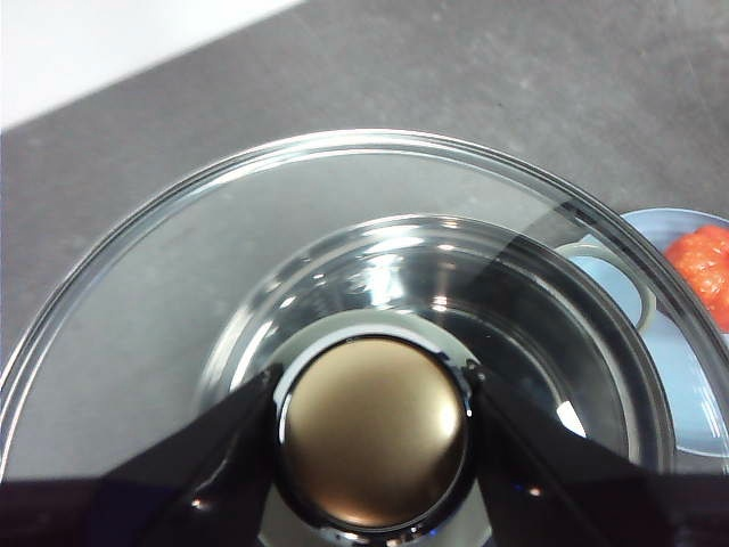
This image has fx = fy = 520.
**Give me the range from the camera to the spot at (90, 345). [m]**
Roughly 0.435m

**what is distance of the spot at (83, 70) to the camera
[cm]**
Roughly 59.4cm

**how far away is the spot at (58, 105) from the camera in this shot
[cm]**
Roughly 61.1cm

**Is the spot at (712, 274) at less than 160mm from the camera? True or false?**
False

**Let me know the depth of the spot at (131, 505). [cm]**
Roughly 6.1cm

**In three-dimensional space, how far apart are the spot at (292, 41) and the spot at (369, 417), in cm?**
Roughly 62.7cm

